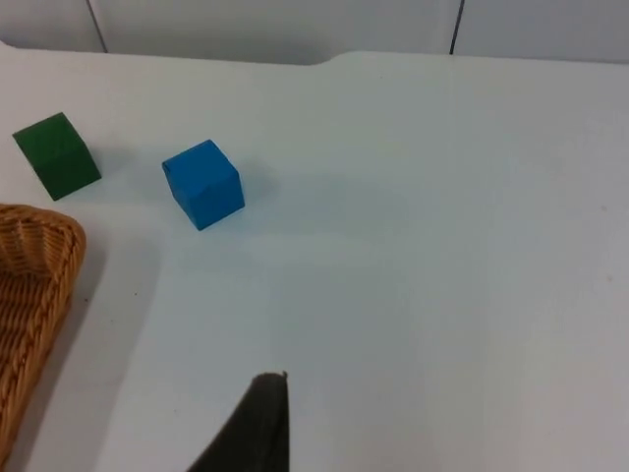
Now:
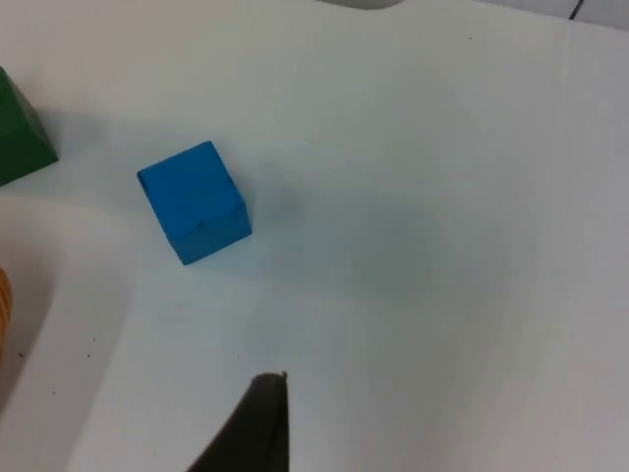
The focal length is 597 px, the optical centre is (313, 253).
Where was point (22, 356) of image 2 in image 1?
[86, 302]
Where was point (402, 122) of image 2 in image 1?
[343, 129]
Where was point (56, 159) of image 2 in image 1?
[100, 177]
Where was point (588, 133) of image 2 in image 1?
[472, 121]
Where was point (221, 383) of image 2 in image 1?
[234, 302]
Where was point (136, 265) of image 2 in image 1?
[164, 236]
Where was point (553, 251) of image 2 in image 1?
[460, 194]
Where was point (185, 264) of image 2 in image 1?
[199, 229]
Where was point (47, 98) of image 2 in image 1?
[90, 142]
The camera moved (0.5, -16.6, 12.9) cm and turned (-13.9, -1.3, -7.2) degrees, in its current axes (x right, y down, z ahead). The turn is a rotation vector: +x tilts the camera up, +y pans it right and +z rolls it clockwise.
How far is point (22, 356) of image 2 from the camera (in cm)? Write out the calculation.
Match in image 1: (86, 302)
Lens distortion: small
Corrected for the turn = (86, 302) rotated by (13.9, 1.3, 7.2) degrees = (103, 128)
Disparity in y = 128 - 356 = -228 px
Pixels from centre = 128 - 253 = -125 px
Depth = (focal length * move down - pixels from centre * move ahead) / disparity = (597 * (-16.6) - (-125) * 12.9) / (-228) = (-9910.2 - (-1612.5)) / (-228) = -8297.7 / (-228) = 36.4 cm
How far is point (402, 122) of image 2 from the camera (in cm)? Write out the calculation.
Match in image 1: (343, 129)
Lens distortion: small
Corrected for the turn = (343, 129) rotated by (13.9, 1.3, 7.2) degrees = (386, -27)
Disparity in y = -27 - 122 = -149 px
Pixels from centre = -27 - 253 = -280 px
Depth = (focal length * move down - pixels from centre * move ahead) / disparity = (597 * (-16.6) - (-280) * 12.9) / (-149) = (-9910.2 - (-3612)) / (-149) = -6298.2 / (-149) = 42.3 cm
